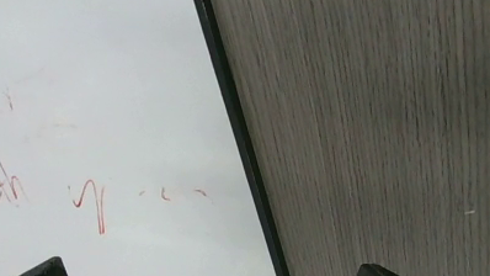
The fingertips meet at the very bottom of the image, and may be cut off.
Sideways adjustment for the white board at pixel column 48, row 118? left by 10.9 cm
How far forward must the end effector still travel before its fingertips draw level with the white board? 16.0 cm
